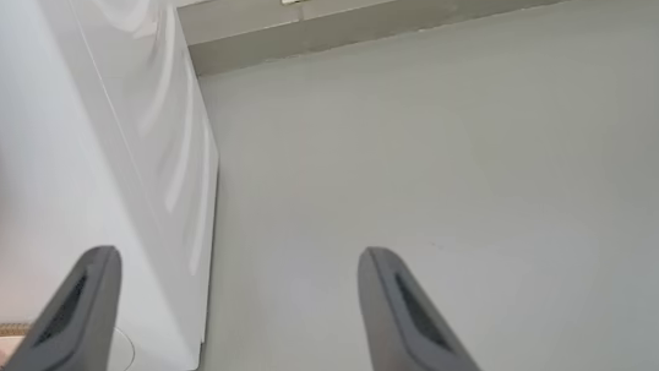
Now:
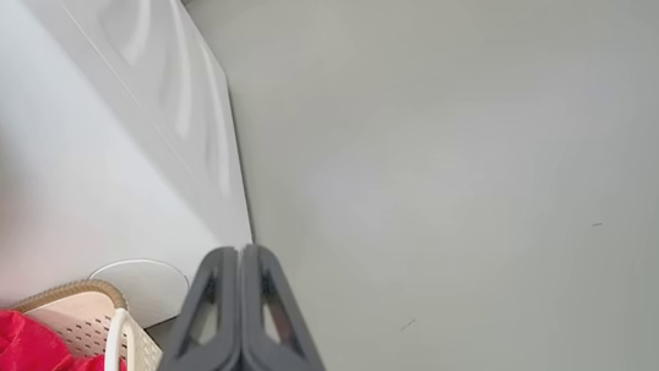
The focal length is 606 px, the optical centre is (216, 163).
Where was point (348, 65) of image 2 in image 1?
[335, 180]
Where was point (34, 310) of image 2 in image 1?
out of view
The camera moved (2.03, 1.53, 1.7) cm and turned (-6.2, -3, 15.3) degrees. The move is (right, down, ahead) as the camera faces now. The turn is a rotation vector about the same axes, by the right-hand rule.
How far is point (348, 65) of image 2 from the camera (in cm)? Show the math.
Same point in image 1: (335, 180)
Lens distortion: small
With the camera's turn undone = (335, 180) rotated by (6.2, 3, -15.3) degrees = (360, 78)
Parallax in y = 78 - 65 = 13 px
Pixels from centre = 78 - 163 = -85 px
Depth = (focal length * move down - pixels from centre * move ahead) / parallax = (606 * 1.53 - (-85) * 1.7) / 13 = (927.18 - (-144.5)) / 13 = 1071.68 / 13 = 82.4 cm
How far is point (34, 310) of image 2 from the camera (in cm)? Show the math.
Same point in image 1: out of view, so can't triangulate
Estimated depth: about 60.0 cm
